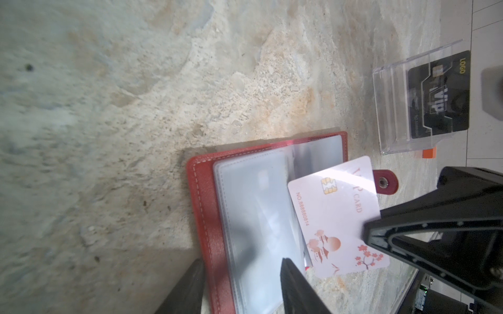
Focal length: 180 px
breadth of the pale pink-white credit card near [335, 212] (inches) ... 2.4
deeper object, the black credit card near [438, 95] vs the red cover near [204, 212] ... black credit card
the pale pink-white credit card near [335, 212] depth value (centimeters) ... 13.4
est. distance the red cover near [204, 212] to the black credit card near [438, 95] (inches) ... 12.1
